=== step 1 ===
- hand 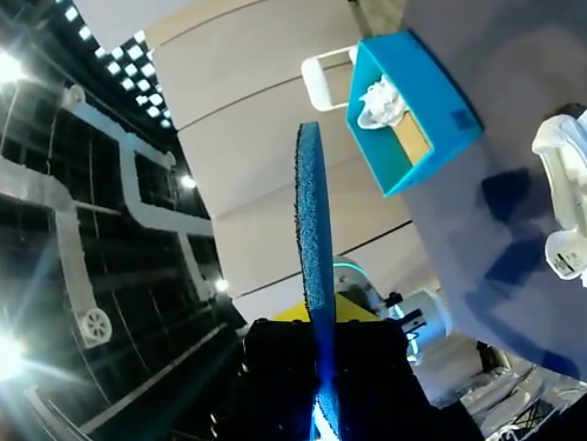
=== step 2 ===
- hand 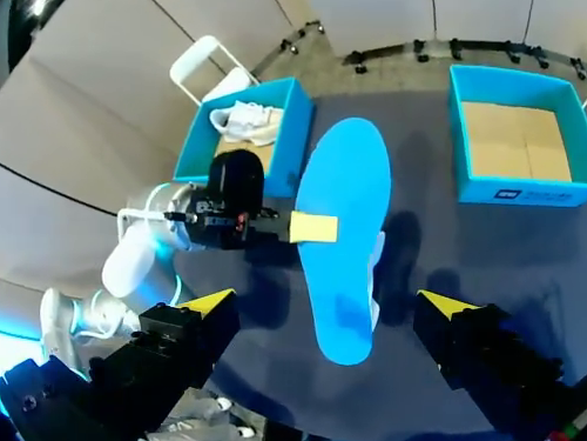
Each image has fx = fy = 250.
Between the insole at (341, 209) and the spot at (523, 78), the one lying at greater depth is the spot at (523, 78).
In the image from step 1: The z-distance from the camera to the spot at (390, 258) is 170.8 cm.
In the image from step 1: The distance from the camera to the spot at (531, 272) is 33.9 cm.
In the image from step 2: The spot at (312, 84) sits 175.5 cm from the camera.
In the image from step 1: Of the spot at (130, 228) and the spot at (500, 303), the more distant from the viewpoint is the spot at (130, 228).
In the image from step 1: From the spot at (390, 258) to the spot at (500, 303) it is 123.4 cm.
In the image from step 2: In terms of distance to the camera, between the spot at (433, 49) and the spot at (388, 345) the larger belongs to the spot at (433, 49).
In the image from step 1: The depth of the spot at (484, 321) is 59.4 cm.
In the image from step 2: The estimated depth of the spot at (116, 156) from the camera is 135.1 cm.
